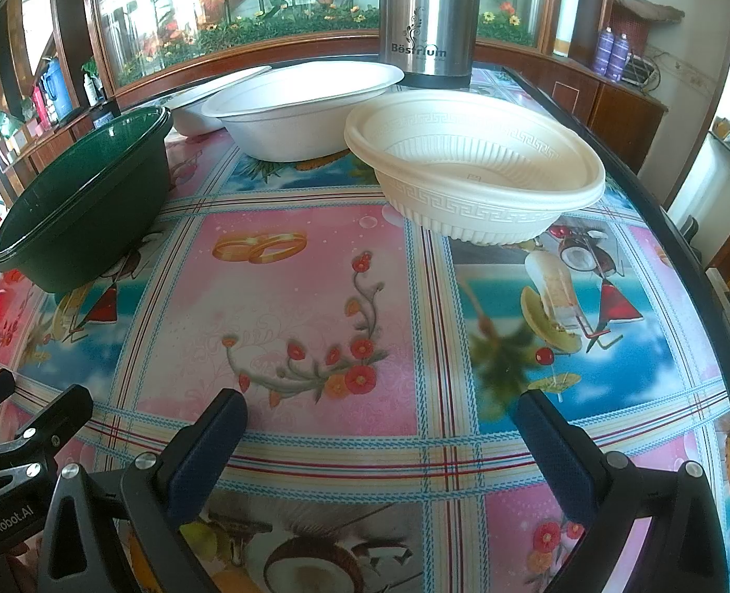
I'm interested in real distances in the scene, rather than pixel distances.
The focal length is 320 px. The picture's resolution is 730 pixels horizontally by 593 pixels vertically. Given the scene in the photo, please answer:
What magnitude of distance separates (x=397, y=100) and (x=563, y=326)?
16.7cm

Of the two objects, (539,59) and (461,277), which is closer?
(461,277)

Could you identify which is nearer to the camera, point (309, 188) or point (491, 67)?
point (309, 188)

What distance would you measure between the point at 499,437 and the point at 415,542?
0.168 ft

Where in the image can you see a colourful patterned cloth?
(301, 285)

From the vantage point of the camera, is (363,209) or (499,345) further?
(363,209)

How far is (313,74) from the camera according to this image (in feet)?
0.79

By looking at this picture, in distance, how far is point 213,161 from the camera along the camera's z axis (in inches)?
9.41

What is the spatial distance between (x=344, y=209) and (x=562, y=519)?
194mm

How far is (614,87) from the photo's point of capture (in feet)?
2.39

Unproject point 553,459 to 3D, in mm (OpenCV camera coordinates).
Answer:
(55, 48, 74)

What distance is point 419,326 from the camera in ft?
0.46

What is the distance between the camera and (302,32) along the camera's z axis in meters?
0.84

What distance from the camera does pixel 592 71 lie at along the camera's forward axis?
30.26 inches

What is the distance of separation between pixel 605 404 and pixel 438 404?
0.265 feet

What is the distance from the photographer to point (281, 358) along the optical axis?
13.2 centimetres

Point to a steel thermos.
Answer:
[427,14]

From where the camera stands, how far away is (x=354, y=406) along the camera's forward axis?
0.12 metres

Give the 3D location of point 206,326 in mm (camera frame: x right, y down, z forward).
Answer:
(-77, 14, 142)
